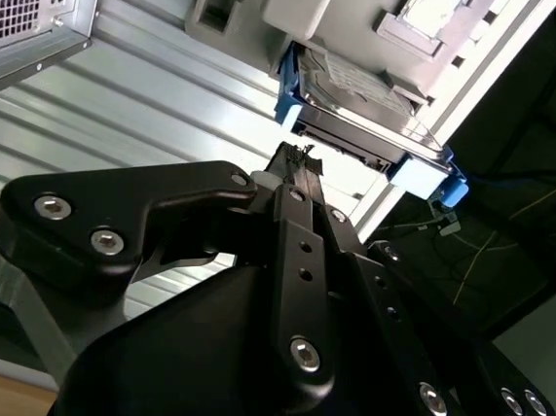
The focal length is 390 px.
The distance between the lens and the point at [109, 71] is thirty-five centimetres.
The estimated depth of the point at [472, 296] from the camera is one hundred sixty-two centimetres.
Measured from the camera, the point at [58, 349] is six centimetres away.
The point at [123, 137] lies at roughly thirty-eight centimetres from the camera.
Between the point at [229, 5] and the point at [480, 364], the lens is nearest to the point at [480, 364].
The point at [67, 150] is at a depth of thirty-nine centimetres.
